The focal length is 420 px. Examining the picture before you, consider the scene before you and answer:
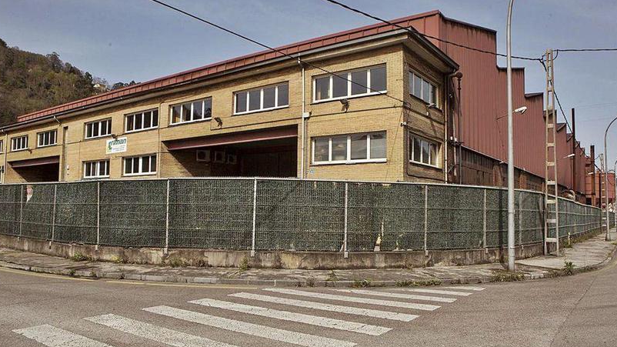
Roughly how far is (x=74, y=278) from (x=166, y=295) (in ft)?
12.4

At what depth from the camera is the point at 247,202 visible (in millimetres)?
11889

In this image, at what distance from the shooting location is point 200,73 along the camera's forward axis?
82.4ft

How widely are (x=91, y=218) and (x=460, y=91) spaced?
1898 centimetres

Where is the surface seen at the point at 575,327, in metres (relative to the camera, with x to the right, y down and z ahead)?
(3.80, 2.19, 5.92)

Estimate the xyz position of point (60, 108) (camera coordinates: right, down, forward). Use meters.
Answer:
(-20.49, -5.34, 35.13)

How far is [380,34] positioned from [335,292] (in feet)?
39.4

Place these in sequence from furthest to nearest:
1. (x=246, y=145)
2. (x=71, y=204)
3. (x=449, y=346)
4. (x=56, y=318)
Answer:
1. (x=246, y=145)
2. (x=71, y=204)
3. (x=56, y=318)
4. (x=449, y=346)

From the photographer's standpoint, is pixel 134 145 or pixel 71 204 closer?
pixel 71 204

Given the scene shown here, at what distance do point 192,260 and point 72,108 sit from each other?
89.2 feet

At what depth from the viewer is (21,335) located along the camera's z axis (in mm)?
5321

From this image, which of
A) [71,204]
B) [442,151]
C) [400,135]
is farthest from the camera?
[442,151]

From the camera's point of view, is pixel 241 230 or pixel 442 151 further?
pixel 442 151

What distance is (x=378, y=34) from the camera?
17.4m

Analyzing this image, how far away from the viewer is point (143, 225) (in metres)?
12.5

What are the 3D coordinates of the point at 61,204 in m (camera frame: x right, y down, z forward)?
(-8.38, 1.05, 14.44)

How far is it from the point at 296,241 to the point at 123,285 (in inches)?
177

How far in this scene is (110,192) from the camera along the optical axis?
1317 centimetres

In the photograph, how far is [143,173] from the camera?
91.8ft

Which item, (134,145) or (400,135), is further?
(134,145)

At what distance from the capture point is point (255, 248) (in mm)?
11696

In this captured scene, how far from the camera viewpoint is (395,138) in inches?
676

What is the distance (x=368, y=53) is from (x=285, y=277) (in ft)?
37.9
